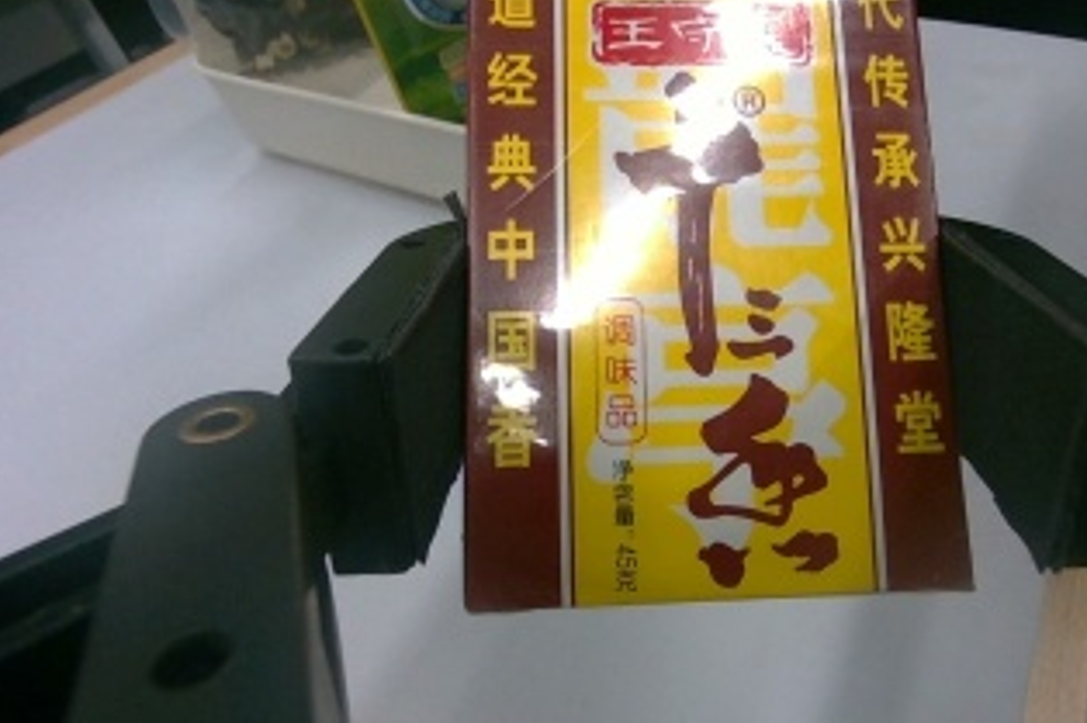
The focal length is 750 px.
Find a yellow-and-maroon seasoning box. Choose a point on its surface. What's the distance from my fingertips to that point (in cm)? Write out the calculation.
Where the fingertips would meet: pixel (687, 276), depth ≈ 10.8 cm
Yellow-and-maroon seasoning box: pixel (711, 454), depth ≈ 7.8 cm
Forward = object depth − fingertip depth = 7.8 − 10.8 = -3.0 cm
Right of the fingertips ≈ 0.1 cm
Down from the fingertips ≈ 2.0 cm
Total distance = √(forward² + right² + down²) = √((-3.0)² + 0.1² + 2.0²) = 3.6 cm
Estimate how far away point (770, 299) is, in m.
0.08
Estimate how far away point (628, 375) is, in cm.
7.9
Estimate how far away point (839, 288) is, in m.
0.08
